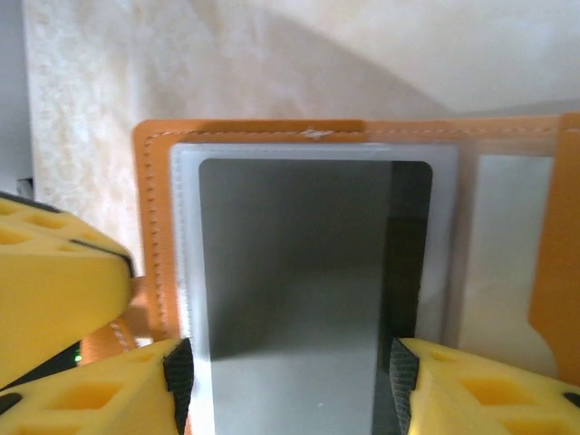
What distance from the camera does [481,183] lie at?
0.081 metres

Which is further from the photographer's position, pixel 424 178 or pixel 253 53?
pixel 253 53

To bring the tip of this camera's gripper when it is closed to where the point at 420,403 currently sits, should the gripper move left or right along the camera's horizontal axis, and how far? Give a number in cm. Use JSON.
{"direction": "right", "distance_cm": 2.7}

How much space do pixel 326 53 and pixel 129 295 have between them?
90 millimetres

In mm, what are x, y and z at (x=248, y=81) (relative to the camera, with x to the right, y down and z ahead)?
(-15, -52, 131)

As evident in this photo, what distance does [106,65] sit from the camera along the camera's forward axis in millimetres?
220

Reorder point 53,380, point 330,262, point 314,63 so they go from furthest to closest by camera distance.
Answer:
point 314,63
point 330,262
point 53,380

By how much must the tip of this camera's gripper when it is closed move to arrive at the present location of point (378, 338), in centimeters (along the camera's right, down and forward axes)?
(2.2, -0.5, -0.1)

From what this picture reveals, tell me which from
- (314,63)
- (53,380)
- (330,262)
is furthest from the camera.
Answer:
(314,63)

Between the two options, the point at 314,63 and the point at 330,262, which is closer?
the point at 330,262

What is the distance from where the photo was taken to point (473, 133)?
0.079 m

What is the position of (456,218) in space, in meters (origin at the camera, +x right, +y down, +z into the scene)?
(0.039, -0.001, 0.083)

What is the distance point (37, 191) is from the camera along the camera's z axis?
41.7 cm

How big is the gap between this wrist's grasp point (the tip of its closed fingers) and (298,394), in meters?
0.014

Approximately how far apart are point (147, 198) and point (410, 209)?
6.6 cm

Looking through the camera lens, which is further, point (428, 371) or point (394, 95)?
point (394, 95)

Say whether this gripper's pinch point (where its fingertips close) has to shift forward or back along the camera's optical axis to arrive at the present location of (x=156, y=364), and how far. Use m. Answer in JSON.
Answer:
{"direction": "back", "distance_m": 0.018}

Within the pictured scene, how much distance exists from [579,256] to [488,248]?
0.017m

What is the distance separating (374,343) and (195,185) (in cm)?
6.1

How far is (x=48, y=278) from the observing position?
3.19 inches

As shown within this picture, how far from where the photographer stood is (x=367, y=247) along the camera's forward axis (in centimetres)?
8.7

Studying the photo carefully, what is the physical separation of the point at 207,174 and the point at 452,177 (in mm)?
57

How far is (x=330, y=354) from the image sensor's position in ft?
0.311

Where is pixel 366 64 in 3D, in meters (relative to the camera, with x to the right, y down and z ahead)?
(0.021, -0.043, 0.097)

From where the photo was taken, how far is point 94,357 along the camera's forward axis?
0.321 ft

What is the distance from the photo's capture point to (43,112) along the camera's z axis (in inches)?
13.43

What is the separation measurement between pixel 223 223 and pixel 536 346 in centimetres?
7.7
